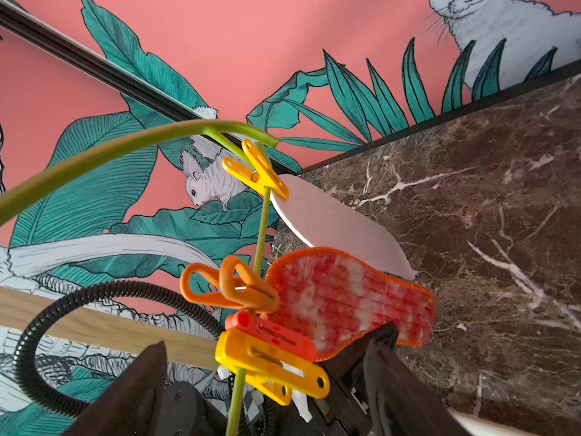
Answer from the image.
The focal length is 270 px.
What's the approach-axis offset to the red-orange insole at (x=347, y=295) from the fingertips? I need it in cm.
9.6 centimeters
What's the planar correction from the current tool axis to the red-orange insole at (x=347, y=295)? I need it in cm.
Right by 6.5 centimeters; down by 6.7 centimeters
